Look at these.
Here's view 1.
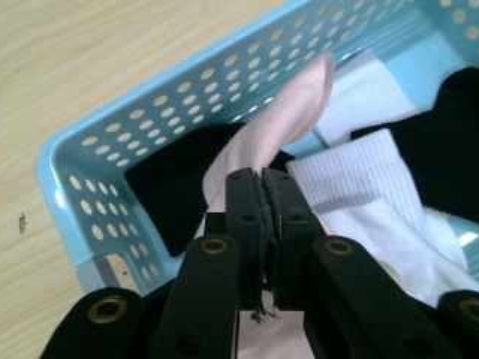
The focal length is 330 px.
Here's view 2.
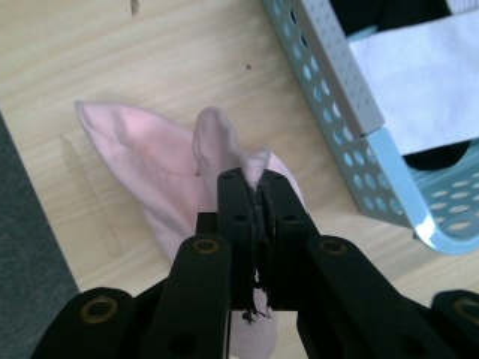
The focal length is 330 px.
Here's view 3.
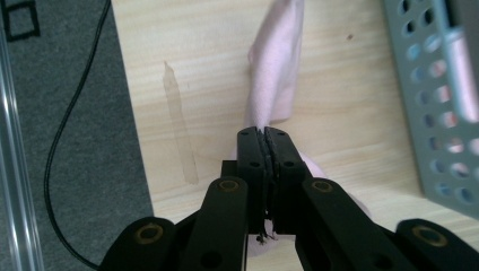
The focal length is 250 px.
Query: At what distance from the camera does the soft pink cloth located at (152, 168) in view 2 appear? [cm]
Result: about 19.8 cm
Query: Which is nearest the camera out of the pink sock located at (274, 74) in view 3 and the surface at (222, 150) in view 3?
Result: the pink sock located at (274, 74) in view 3
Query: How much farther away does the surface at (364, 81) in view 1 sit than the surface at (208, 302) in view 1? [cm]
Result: about 18.4 cm
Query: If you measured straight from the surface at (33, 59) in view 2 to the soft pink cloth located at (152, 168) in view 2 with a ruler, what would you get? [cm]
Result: about 11.3 cm
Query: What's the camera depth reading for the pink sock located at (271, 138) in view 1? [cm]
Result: about 14.8 cm
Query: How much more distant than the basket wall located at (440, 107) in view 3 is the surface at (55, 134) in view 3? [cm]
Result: about 66.1 cm
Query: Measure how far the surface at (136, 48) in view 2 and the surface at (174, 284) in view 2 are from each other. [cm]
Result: about 20.0 cm
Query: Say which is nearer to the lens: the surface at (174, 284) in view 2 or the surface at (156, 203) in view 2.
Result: the surface at (174, 284) in view 2
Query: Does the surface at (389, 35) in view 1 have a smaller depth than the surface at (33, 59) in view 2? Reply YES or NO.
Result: NO
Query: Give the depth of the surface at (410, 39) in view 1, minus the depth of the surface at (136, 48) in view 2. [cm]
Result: 3.3 cm
